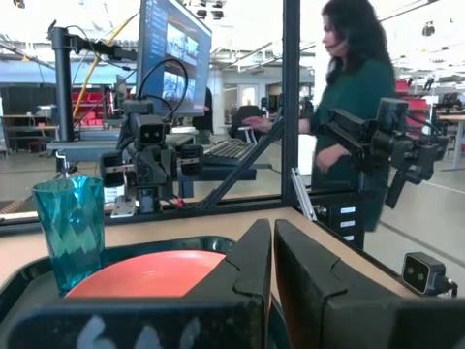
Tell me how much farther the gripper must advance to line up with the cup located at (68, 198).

approx. 11.6 in

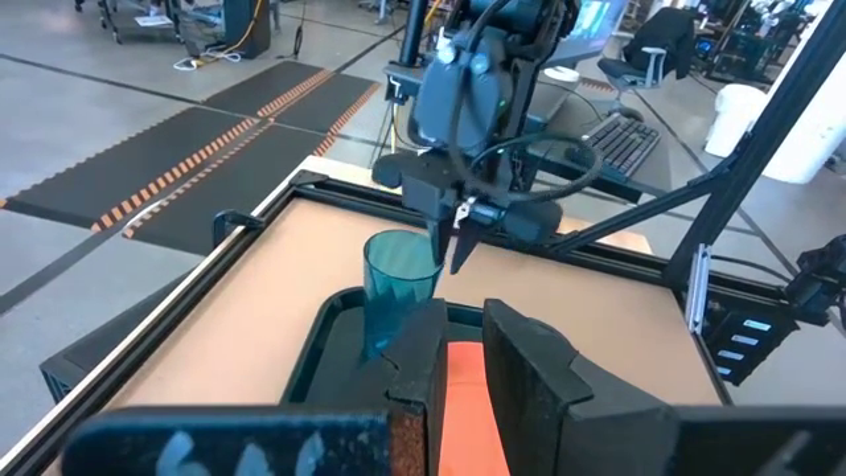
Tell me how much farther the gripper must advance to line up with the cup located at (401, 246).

approx. 15.1 in

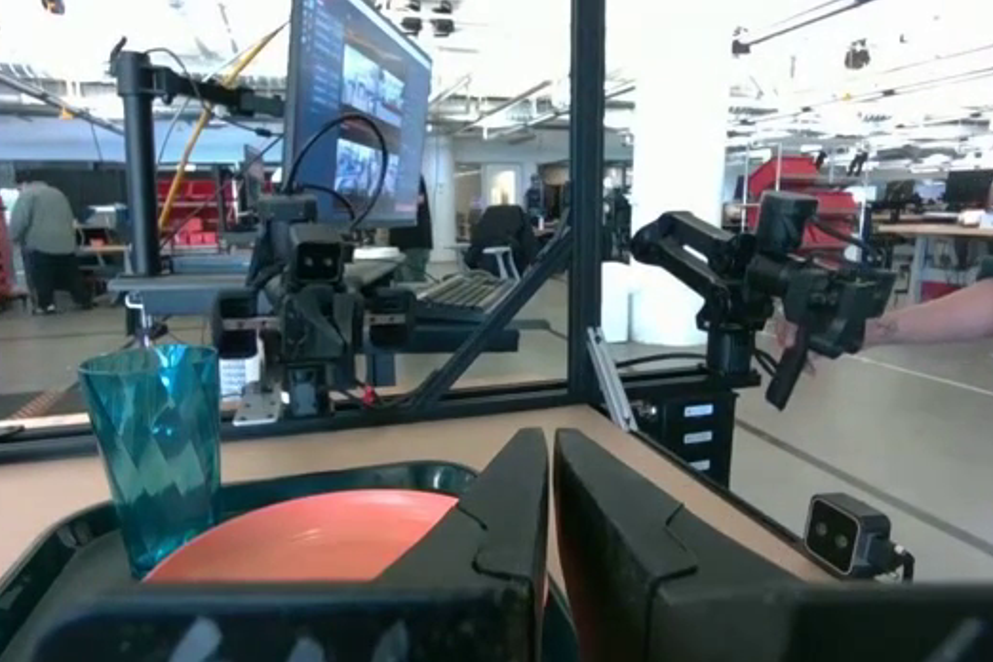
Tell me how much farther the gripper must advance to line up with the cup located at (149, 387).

approx. 11.6 in

